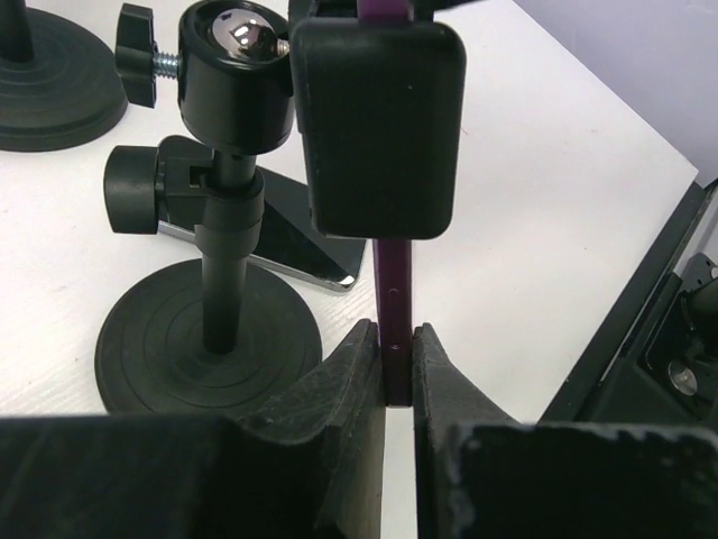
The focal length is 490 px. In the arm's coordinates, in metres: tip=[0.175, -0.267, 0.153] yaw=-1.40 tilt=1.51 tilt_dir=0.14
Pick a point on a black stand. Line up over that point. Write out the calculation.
Black stand: at (26, 84)
Where the gripper would land: (301, 449)
Error right in the picture ≈ -0.194 m
Error up in the picture ≈ 0.180 m
Picture right, in the arm's axes = (cos(yaw), sin(yaw)) = (cos(-1.40), sin(-1.40)) = (0.170, -0.985)
Picture up, in the arm's axes = (-sin(yaw), cos(yaw)) = (0.985, 0.170)
Move = error right × picture right + error up × picture up = -0.194 × (0.170, -0.985) + 0.180 × (0.985, 0.170) = (0.144, 0.222) m
Goal = tip + move = (0.175, -0.267) + (0.144, 0.222) = (0.319, -0.045) m
Distance to move = √(0.144² + 0.222²) = 0.265 m
Lined up already (within 0.02 m)? 0.265 ≥ 0.02, so no
